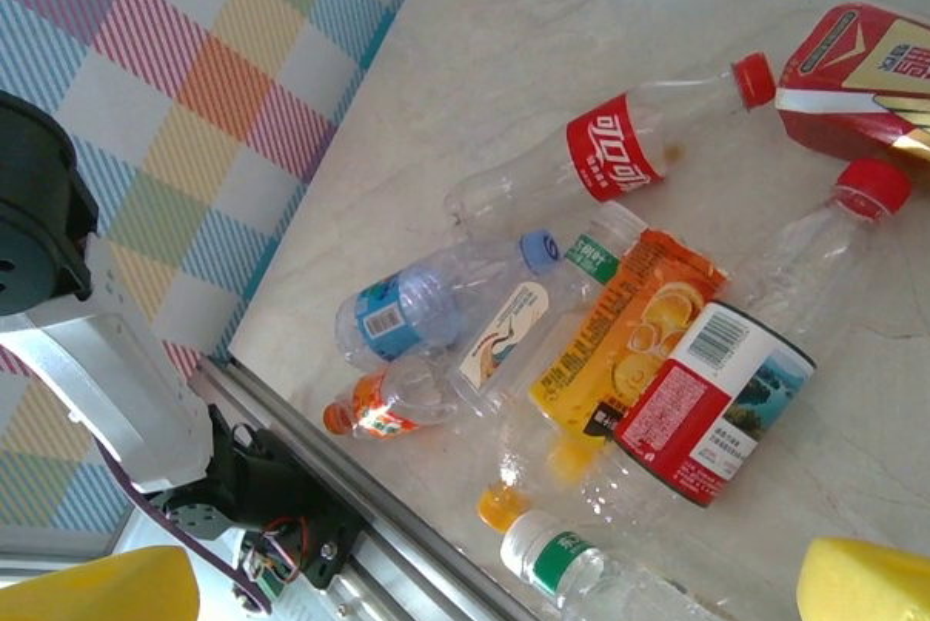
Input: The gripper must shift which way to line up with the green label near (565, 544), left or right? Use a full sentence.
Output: Horizontally, the green label near (565, 544) is offset from the gripper to the right.
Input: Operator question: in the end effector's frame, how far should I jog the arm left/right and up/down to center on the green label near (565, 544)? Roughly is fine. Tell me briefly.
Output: It's 0.04 m to the right and 0.18 m down.
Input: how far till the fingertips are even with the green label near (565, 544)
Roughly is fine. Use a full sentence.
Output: Along the tool axis, the green label near (565, 544) sits beyond the tool tip by 0.19 m.
